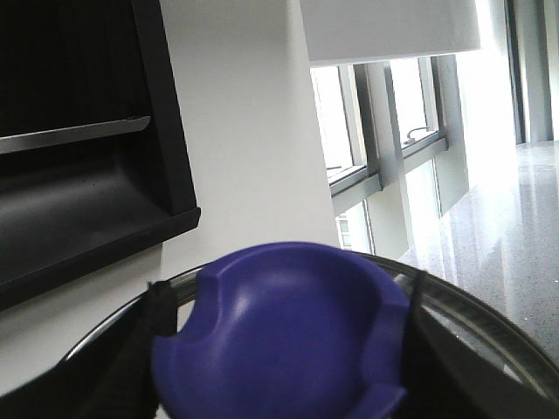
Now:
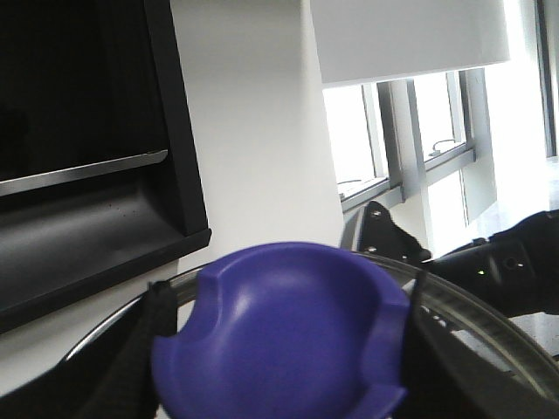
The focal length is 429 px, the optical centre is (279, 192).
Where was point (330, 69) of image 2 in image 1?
[314, 46]
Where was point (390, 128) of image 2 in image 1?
[368, 114]
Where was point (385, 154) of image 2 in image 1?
[363, 140]
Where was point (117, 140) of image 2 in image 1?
[90, 108]
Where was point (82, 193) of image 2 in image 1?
[51, 166]
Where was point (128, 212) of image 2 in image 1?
[106, 189]
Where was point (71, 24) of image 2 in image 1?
out of view
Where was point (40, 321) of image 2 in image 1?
[5, 316]
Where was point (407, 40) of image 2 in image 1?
[386, 22]
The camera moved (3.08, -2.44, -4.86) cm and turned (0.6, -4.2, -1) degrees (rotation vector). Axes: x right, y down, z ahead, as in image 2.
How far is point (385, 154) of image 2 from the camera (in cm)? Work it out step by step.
In image 1: (363, 140)
Lens distortion: small
With the camera's turn undone = (363, 140) rotated by (-0.6, 4.2, 1) degrees = (397, 145)
Parallax in x = 397 - 385 = 12 px
Pixels from centre = 397 - 279 = 118 px
Depth = (focal length · move right - pixels from centre · move ahead) / parallax = (429 · 3.08 - 118 · (-4.86)) / 12 = (1321.32 - (-573.48)) / 12 = 1894.8 / 12 = 157.9 cm
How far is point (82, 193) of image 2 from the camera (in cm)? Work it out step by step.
In image 1: (51, 166)
Lens distortion: small
With the camera's turn undone = (51, 166) rotated by (-0.6, 4.2, 1) degrees = (90, 168)
Parallax in y = 168 - 193 = -25 px
Pixels from centre = 168 - 192 = -24 px
Depth = (focal length · move down - pixels from centre · move ahead) / parallax = (429 · (-2.44) - (-24) · (-4.86)) / (-25) = (-1046.76 - 116.64) / (-25) = -1163.4 / (-25) = 46.5 cm
